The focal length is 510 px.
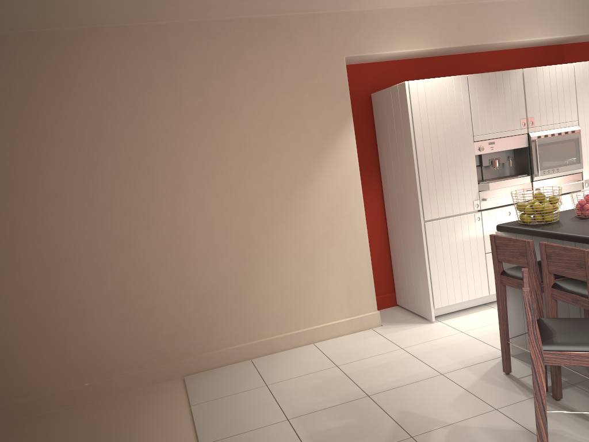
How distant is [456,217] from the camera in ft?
15.9

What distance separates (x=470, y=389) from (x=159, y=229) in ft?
8.95

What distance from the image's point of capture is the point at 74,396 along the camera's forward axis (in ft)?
13.8

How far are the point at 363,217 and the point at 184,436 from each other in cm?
250

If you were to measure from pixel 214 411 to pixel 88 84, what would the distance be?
273 centimetres

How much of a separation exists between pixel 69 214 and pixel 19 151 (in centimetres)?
61

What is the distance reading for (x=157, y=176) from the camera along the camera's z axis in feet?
14.1

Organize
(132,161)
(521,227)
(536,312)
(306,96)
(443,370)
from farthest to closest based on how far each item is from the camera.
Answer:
(306,96), (132,161), (443,370), (521,227), (536,312)

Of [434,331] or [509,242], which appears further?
[434,331]

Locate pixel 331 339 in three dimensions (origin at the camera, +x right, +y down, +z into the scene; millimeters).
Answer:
(345, 1151, 4821)

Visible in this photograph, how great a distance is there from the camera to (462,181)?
4.82 meters

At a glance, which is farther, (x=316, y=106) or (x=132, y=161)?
(x=316, y=106)

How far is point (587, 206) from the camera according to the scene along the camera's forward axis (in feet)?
11.8

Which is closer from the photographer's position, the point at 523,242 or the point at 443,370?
the point at 523,242

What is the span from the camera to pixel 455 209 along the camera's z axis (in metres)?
4.83

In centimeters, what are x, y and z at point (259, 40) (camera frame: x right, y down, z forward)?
(-31, -156, 447)

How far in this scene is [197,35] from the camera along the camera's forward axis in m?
4.31

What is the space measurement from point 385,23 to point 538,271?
109 inches

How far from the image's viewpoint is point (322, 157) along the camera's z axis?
186 inches

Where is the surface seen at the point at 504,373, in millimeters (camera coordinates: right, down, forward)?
(1513, 1120, 3670)

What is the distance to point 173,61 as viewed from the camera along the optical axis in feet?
14.0

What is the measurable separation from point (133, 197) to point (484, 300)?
3512mm

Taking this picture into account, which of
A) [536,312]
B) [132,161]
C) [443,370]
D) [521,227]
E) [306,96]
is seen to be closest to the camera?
[536,312]
